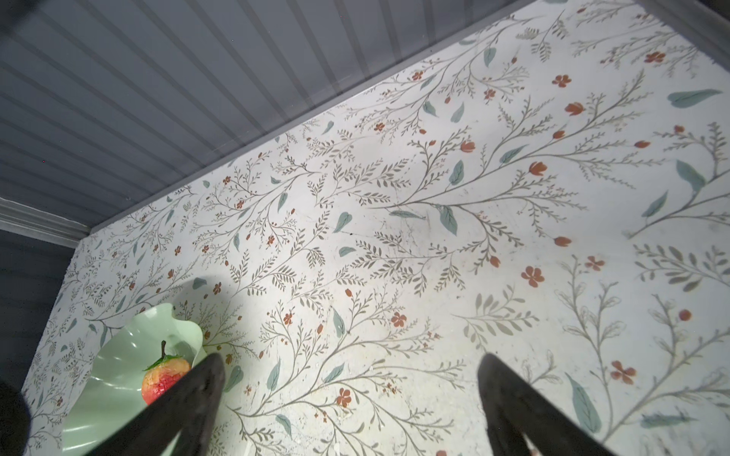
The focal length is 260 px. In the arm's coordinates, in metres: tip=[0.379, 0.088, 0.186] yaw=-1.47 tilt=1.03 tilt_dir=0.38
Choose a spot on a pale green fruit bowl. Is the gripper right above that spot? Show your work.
Pale green fruit bowl: at (110, 402)
Spot straight below the gripper: (426, 369)
Gap right in the image ≈ -0.406 m
Gap up in the image ≈ -0.034 m
Image right, in the arm's axes = (cos(yaw), sin(yaw)) = (cos(-1.47), sin(-1.47)) = (0.101, -0.995)
Image up, in the arm's axes = (-sin(yaw), cos(yaw)) = (0.995, 0.101)
Move = gap right · image right + gap up · image up = -0.406 · (0.101, -0.995) + (-0.034) · (0.995, 0.101) = (-0.075, 0.401) m
New position = tip + move = (0.379, 0.088) + (-0.075, 0.401) = (0.304, 0.489) m
Distance to move = √((-0.075)² + 0.401²) = 0.408 m
Lined up (within 0.02 m)? 0.408 ≥ 0.02, so no
